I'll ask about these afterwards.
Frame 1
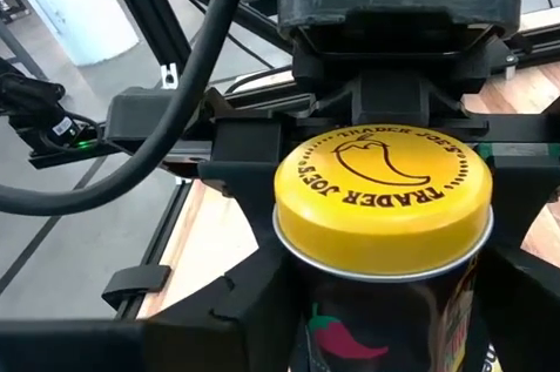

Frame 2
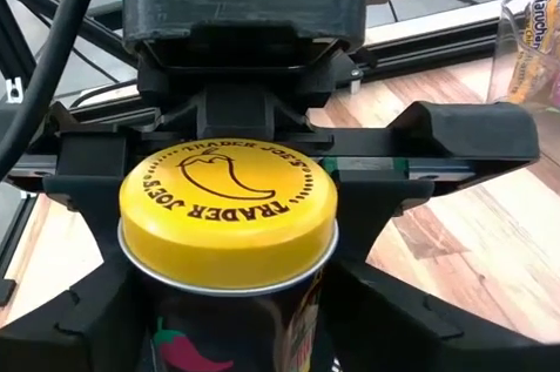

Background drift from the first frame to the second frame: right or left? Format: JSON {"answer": "left"}
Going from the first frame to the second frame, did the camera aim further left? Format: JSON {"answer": "no"}
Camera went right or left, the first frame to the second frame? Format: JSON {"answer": "right"}
